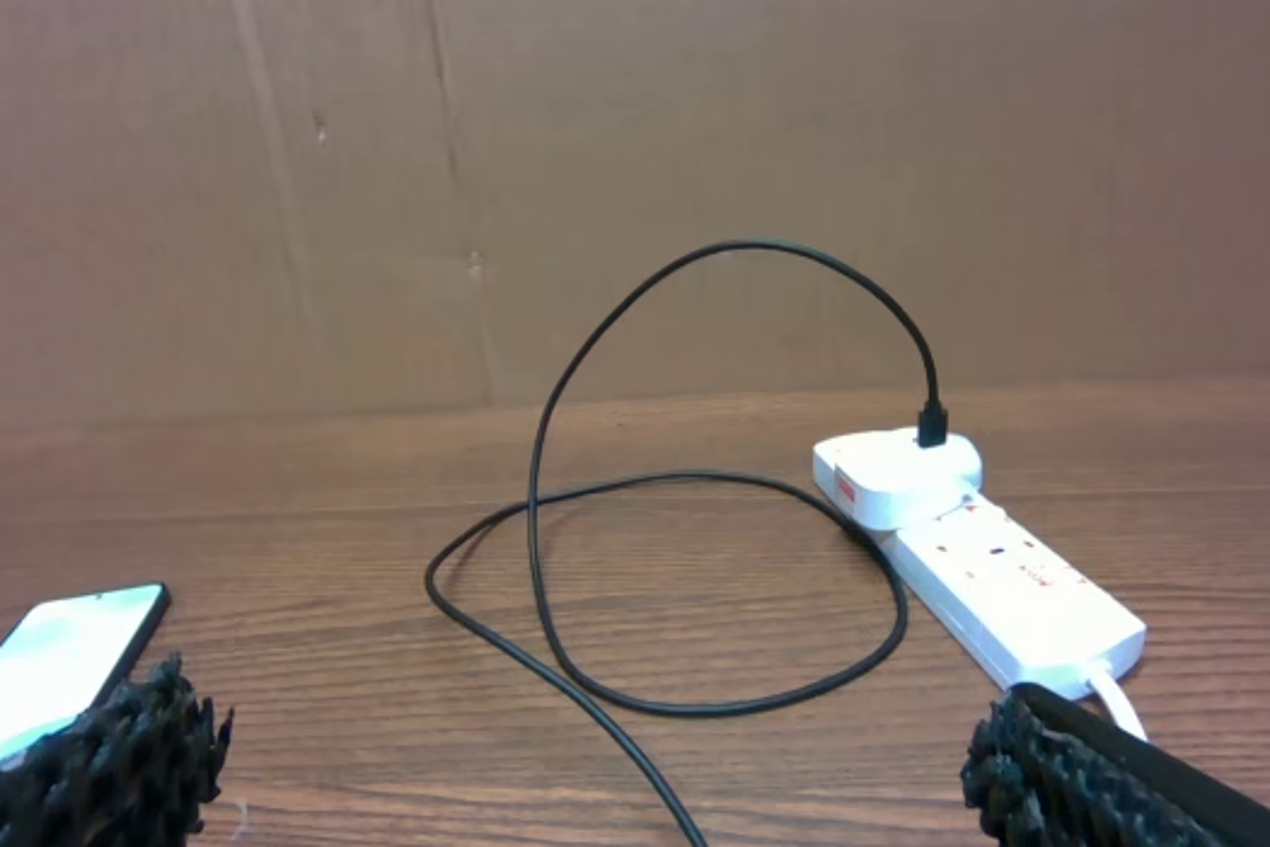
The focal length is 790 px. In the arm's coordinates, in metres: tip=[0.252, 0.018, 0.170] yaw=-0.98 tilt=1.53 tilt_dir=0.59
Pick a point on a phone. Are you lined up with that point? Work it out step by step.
Phone: pixel (71, 649)
Spot straight below the gripper: below the picture
Gap right in the picture ≈ -0.295 m
Gap up in the picture ≈ 0.235 m
Picture right, in the arm's axes = (cos(yaw), sin(yaw)) = (cos(-0.98), sin(-0.98)) = (0.557, -0.830)
Picture up, in the arm's axes = (-sin(yaw), cos(yaw)) = (0.830, 0.557)
Move = gap right × picture right + gap up × picture up = -0.295 × (0.557, -0.830) + 0.235 × (0.830, 0.557) = (0.031, 0.376) m
Goal = tip + move = (0.252, 0.018) + (0.031, 0.376) = (0.283, 0.394) m
Length of the move = √(0.031² + 0.376²) = 0.377 m
Lined up (within 0.02 m)? 0.377 ≥ 0.02, so no
